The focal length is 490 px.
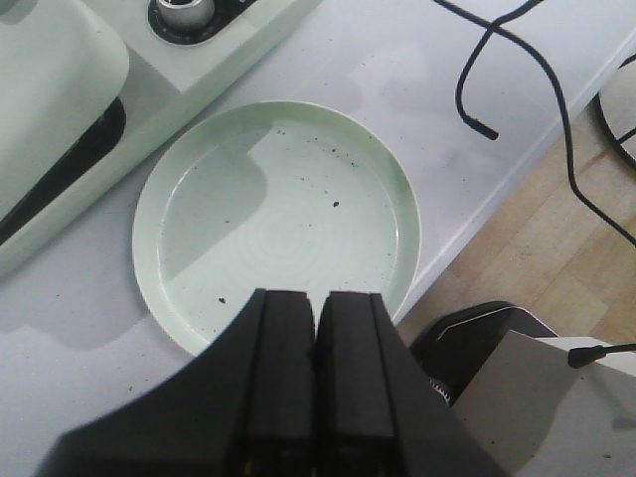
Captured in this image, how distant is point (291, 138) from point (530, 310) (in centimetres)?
94.7

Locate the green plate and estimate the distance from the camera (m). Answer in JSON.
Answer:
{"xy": [277, 214], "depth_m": 0.332}

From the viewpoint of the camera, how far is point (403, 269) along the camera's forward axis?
316 millimetres

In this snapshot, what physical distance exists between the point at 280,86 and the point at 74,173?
15.7cm

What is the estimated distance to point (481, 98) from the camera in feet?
1.196

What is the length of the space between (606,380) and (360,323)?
2.051 feet

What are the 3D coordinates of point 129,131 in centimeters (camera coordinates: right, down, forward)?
(-11.2, -5.0, 29.1)

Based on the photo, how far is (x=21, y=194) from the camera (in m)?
0.253

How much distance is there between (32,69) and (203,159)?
0.127 metres

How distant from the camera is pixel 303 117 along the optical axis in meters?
0.345

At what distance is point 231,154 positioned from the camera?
1.125 feet

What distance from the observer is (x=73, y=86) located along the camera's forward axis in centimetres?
23.2

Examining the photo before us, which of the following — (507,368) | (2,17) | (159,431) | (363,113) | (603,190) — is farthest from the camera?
(603,190)

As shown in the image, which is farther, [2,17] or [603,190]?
[603,190]

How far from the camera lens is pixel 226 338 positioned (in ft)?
0.291

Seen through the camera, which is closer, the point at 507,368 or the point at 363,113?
the point at 363,113

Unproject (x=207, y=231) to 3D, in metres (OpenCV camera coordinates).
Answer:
(-0.075, 0.010, 0.328)

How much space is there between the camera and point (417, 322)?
109.7cm
